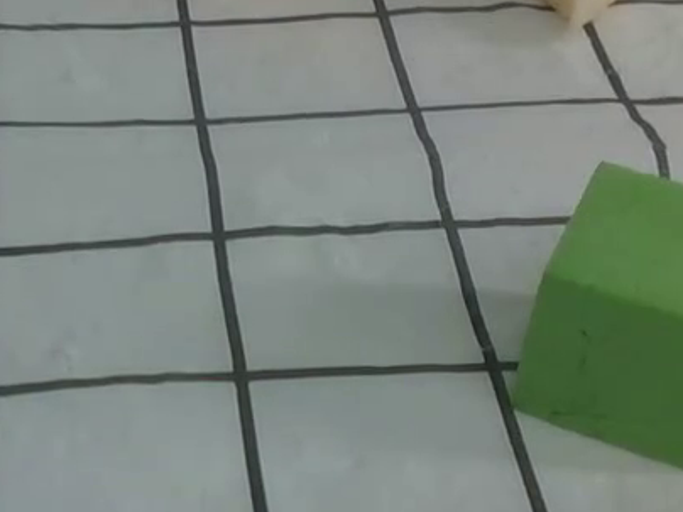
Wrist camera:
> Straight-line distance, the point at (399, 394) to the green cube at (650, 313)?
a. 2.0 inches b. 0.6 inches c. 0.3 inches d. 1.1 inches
a
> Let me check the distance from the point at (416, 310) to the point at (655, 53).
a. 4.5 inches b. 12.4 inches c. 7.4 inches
a
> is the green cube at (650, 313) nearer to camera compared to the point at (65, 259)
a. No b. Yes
b
